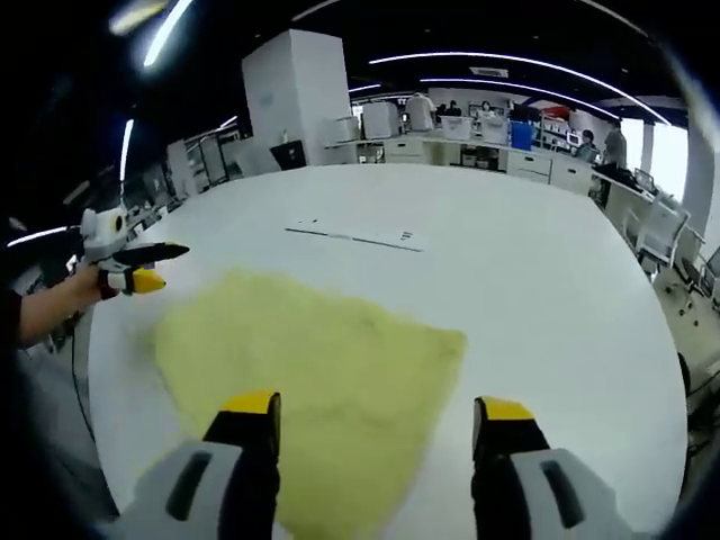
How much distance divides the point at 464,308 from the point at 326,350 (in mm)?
146

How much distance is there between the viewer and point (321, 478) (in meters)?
0.123

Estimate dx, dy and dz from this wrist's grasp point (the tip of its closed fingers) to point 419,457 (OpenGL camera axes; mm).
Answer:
(21, -62, -2)

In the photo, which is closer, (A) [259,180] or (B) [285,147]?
(A) [259,180]

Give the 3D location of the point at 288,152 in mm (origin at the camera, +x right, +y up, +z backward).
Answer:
(-959, 1539, -2273)

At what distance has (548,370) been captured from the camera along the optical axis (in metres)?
0.161

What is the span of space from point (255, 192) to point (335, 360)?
898 millimetres

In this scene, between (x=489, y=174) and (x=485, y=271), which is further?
(x=489, y=174)

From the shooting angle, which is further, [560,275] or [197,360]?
[560,275]

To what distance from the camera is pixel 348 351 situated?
0.207m

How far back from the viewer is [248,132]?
2.513m

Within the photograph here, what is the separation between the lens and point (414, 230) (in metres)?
0.384

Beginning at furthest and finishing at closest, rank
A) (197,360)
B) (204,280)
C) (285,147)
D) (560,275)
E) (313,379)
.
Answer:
1. (285,147)
2. (204,280)
3. (560,275)
4. (197,360)
5. (313,379)

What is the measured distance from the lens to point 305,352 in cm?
21.0

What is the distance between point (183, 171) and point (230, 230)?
6343 mm

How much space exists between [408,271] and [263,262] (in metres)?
0.237

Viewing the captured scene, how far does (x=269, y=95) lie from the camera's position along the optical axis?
2.040 metres

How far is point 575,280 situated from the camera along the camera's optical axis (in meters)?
0.242

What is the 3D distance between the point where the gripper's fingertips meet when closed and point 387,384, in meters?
0.053

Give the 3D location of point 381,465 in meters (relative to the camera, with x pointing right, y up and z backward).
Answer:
(0.007, -0.121, -0.126)

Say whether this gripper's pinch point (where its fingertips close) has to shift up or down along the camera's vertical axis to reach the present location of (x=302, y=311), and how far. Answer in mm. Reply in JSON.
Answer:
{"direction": "up", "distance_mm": 28}

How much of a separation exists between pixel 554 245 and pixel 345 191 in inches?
20.63

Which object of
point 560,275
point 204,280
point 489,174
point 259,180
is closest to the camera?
point 560,275

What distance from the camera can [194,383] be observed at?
18.8 centimetres

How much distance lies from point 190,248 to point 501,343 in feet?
2.302

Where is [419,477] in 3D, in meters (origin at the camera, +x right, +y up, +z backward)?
(0.032, -0.129, -0.119)

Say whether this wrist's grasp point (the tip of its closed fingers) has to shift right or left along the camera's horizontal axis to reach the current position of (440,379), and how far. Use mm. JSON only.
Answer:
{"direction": "right", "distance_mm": 43}
